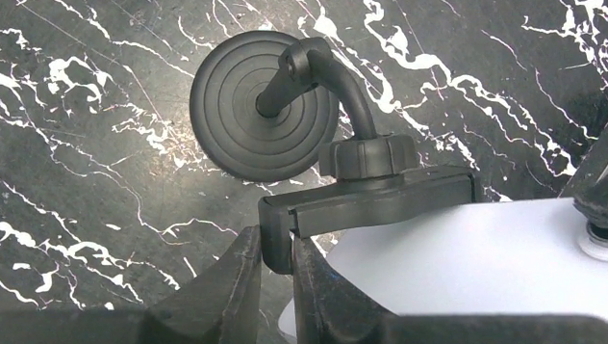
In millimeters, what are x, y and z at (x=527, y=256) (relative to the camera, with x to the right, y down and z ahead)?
(59, 22, 111)

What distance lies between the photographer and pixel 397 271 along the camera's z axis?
141 millimetres

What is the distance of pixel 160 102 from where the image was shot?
1.001 ft

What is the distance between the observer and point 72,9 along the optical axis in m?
0.292

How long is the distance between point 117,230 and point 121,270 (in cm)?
3.0

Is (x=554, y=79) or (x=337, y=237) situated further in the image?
(x=554, y=79)

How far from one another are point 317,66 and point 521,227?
0.093m

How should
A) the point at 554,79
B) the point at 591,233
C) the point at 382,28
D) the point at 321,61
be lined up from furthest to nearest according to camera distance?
the point at 554,79, the point at 382,28, the point at 321,61, the point at 591,233

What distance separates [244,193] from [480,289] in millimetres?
227

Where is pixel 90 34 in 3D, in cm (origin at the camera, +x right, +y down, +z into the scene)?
(-15.3, -9.9, 29.4)

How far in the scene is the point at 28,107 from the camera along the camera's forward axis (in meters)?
0.285

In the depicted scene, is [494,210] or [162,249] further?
[162,249]

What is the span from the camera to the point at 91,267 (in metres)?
0.294

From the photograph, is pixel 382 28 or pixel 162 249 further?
pixel 382 28

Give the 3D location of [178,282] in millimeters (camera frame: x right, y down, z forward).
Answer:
(-95, 84, 308)

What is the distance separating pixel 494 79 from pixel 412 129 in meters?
0.087

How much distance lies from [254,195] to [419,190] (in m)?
0.197

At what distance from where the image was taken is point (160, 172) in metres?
0.305

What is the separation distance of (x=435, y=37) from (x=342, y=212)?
10.62 inches

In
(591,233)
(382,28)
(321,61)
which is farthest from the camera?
(382,28)

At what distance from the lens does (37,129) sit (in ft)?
0.939

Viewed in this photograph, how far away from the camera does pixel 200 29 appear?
1.023 ft

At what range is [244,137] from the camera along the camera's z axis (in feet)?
1.040
